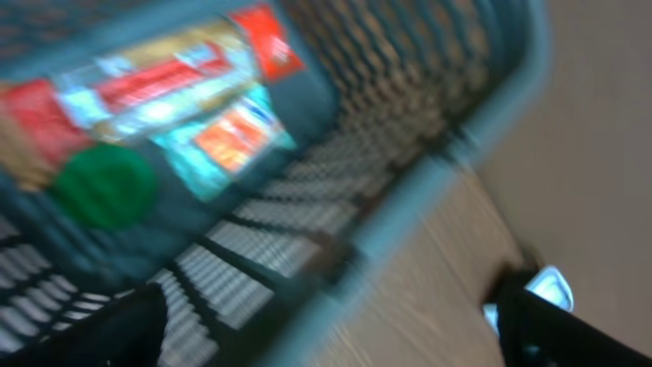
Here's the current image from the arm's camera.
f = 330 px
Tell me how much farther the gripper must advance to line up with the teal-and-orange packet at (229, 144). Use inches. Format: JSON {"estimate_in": 10.9}
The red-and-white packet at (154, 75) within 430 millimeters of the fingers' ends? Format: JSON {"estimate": true}
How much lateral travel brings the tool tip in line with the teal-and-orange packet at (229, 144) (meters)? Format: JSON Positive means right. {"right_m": -0.108}
